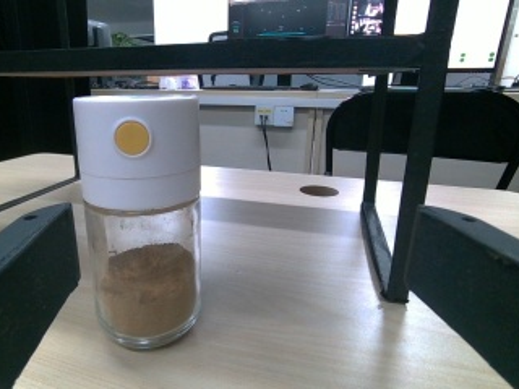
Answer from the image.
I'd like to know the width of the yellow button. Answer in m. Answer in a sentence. Side to side, the width of the yellow button is about 0.017 m.
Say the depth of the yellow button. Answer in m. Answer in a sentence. The yellow button has a depth from the camera of 0.179 m.
